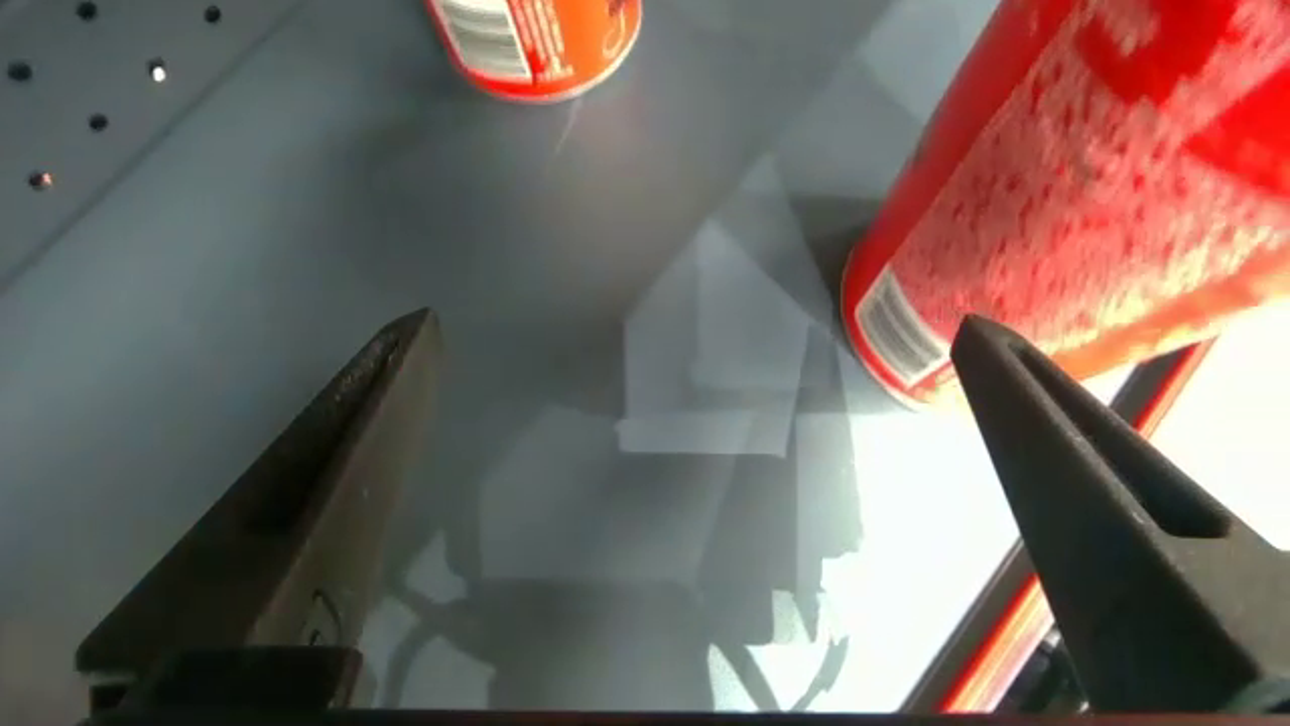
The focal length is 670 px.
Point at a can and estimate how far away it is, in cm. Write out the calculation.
Pixel: (535, 49)
Edges: (448, 51), (627, 51)
Size in pixels = 627 - 448 = 179 px
Actual size ≈ 5.4 cm
Depth = focal length × actual size / size in pixels = 670 × 5.4 / 179 = 20.2 cm
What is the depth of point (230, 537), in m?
0.074
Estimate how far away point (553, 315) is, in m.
0.196
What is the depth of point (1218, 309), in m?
0.093
